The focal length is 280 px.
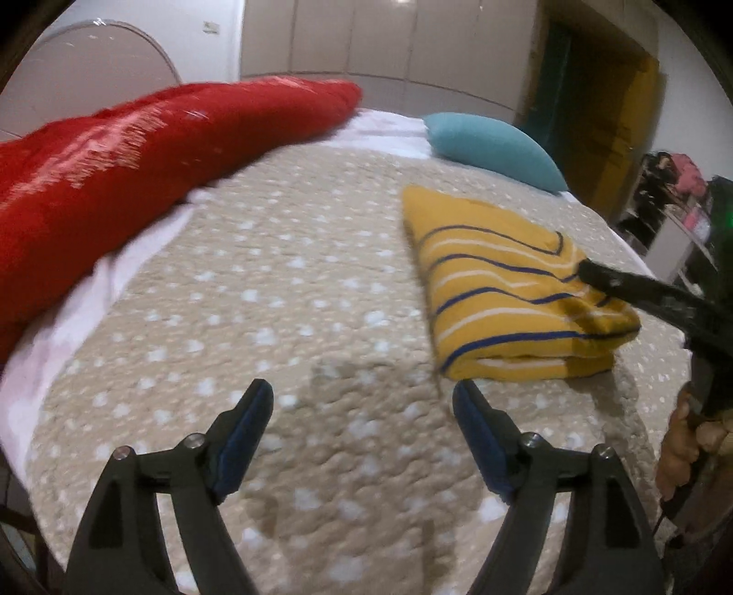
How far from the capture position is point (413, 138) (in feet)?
2.516

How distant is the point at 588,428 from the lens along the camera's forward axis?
0.533 ft

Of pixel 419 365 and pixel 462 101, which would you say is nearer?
pixel 419 365

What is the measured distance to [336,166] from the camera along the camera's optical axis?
0.441 m

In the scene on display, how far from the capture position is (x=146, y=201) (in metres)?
0.269

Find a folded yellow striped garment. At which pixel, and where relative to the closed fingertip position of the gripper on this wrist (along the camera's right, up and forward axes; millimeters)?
(504,284), offset (109, 51, 67)

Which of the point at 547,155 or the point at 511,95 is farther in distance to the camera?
the point at 511,95

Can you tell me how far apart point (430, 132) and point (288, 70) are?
1.547 metres

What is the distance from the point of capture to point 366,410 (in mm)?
174

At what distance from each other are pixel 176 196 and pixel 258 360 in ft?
1.009

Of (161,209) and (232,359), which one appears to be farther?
(161,209)

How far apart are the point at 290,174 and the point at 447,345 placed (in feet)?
1.220

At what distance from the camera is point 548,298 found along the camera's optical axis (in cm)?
19.7

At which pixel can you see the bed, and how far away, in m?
(321, 284), 0.250 m

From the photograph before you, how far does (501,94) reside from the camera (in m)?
1.376

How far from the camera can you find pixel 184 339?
0.189m

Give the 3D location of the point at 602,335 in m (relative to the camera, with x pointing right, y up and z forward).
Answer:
(0.209, -0.026, 0.179)

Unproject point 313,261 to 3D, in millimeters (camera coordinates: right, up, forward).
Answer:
(-48, 44, 272)

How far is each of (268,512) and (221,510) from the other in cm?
2.8
